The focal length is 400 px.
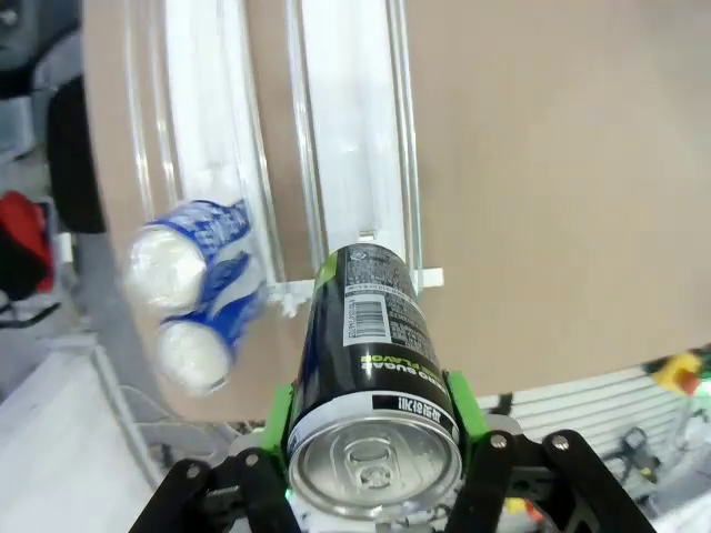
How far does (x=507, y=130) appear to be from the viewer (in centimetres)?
31.0

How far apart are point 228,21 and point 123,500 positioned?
6.104 ft

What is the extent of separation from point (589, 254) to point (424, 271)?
6.79 inches

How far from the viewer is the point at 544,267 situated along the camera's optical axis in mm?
362

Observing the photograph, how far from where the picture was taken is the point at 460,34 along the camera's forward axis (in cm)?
27.6

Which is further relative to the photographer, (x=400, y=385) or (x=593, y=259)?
(x=593, y=259)

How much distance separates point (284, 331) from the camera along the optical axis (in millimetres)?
377

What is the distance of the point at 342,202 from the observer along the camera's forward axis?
0.323 meters

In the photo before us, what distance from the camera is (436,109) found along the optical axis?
0.302 m

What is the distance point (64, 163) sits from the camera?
2.408ft

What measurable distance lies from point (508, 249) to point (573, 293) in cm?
9.5

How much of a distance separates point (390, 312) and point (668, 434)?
905 mm

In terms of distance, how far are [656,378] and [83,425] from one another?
1796 mm

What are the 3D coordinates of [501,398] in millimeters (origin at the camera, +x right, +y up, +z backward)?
(218, -174, -591)

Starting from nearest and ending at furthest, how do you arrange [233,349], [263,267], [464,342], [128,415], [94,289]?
1. [233,349]
2. [263,267]
3. [464,342]
4. [94,289]
5. [128,415]

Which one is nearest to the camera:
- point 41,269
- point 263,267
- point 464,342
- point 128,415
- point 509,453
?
point 509,453

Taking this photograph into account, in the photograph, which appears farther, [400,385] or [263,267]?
[263,267]

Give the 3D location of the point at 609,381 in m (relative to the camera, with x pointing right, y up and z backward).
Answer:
(0.430, -0.164, -0.599)

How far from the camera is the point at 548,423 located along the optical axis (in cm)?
62.3

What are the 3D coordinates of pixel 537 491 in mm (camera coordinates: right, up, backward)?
(49, -58, -96)

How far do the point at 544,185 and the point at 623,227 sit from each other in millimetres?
108

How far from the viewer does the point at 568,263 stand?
36.1 cm

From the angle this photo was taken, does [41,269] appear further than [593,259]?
Yes
